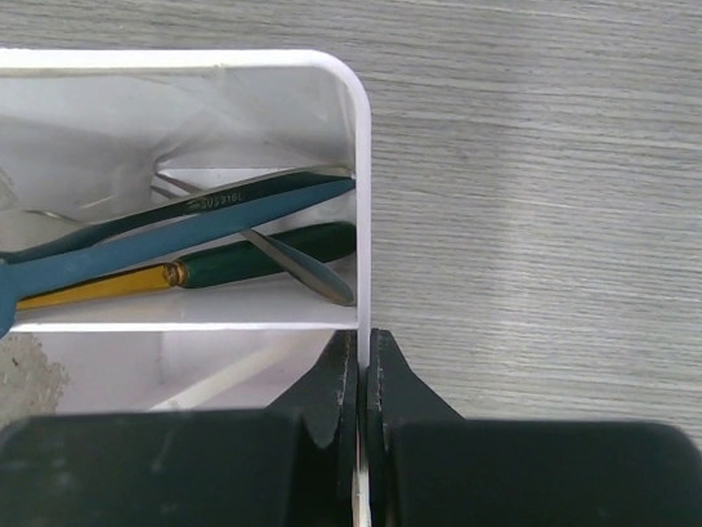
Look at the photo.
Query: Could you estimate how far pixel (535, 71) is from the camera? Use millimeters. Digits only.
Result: 206
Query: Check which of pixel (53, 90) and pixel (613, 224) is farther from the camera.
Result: pixel (613, 224)
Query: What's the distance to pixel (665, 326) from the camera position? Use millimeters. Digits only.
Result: 212
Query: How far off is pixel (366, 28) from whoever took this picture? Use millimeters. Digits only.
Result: 208
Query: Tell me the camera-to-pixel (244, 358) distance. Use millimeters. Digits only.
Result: 223
